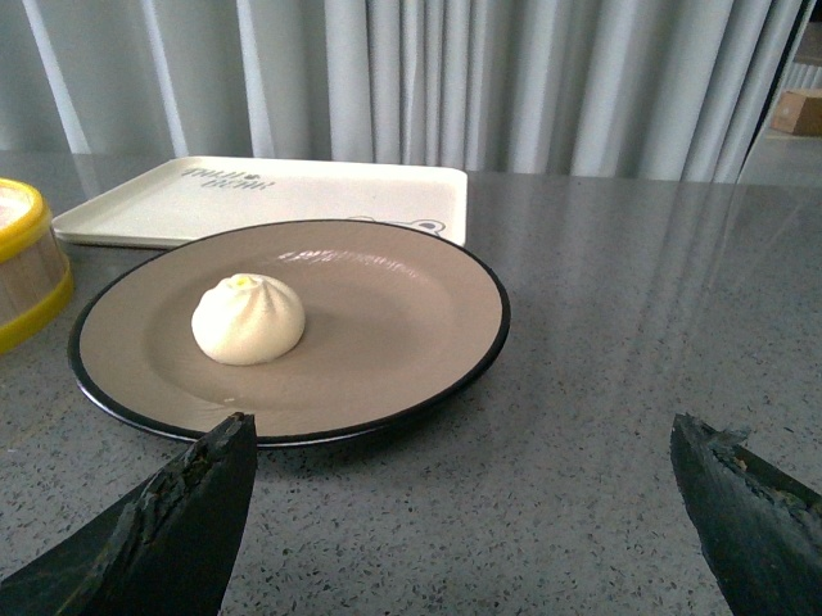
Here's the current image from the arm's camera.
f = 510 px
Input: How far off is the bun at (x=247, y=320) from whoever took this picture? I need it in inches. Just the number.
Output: 10.0
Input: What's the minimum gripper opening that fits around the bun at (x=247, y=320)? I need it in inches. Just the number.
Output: 2.3
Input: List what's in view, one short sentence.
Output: A bun on a brown plate, a cream tray, part of a yellow-rimmed container, a curtain, a small brown box and two dark gripper fingers on a speckled grey surface.
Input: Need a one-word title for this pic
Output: Bun
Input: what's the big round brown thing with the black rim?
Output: a plate
